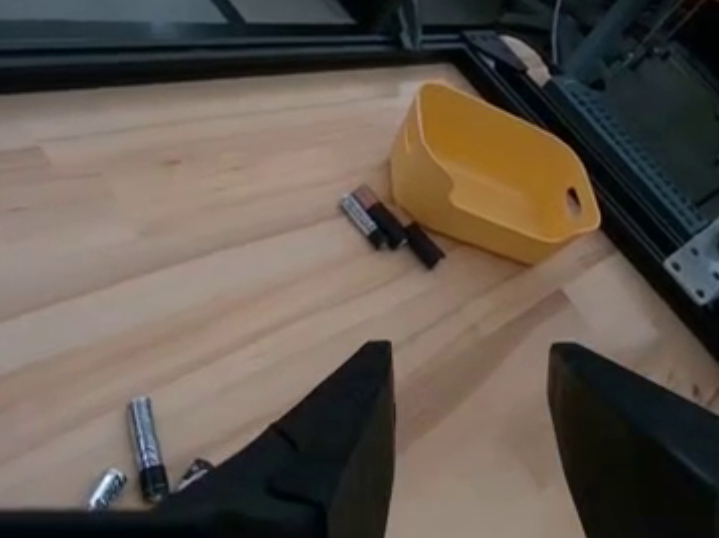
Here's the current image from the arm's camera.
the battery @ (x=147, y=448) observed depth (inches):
10.6
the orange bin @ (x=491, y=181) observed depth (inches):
21.0
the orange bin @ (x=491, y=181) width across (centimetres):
15.9
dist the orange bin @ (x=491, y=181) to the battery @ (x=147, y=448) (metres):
0.347
